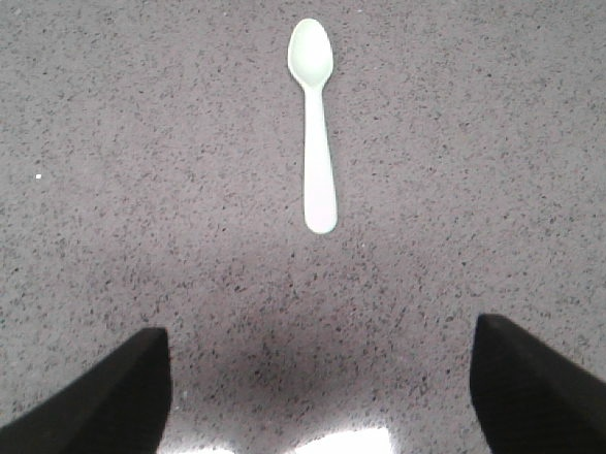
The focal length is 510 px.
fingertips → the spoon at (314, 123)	24.7 centimeters
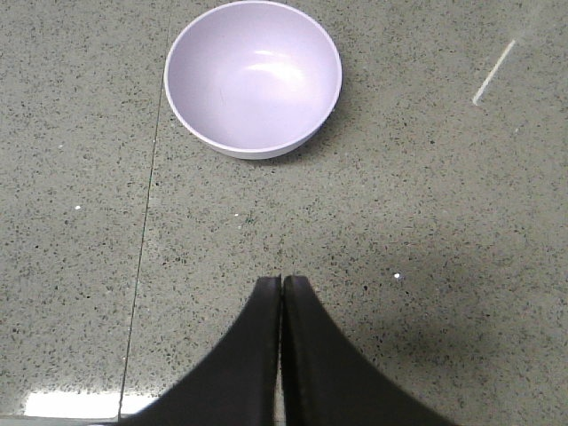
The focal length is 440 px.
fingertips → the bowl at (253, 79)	29.5 centimeters
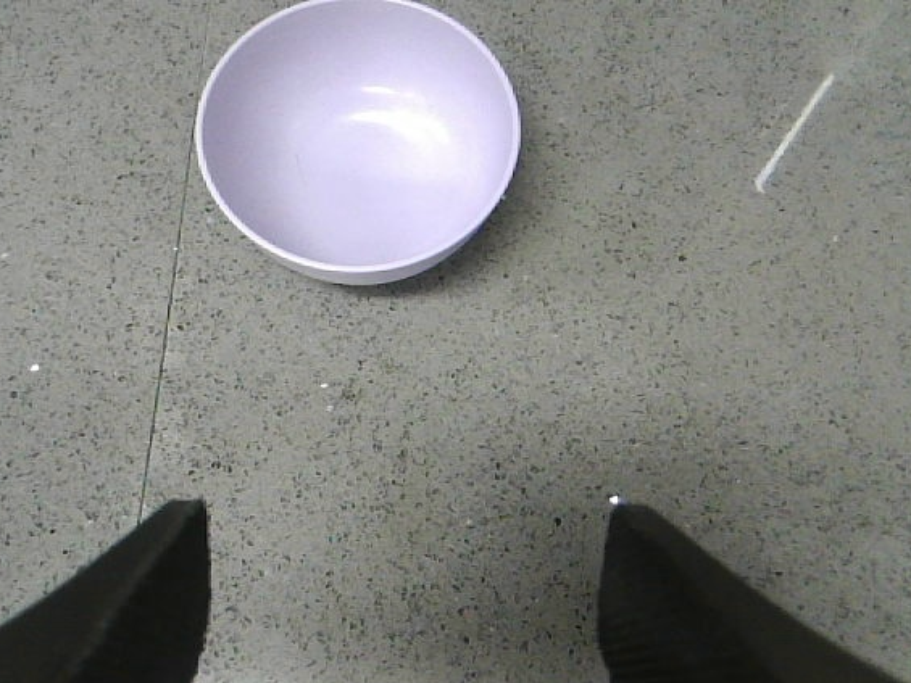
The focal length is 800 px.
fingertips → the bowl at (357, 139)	29.4 centimeters
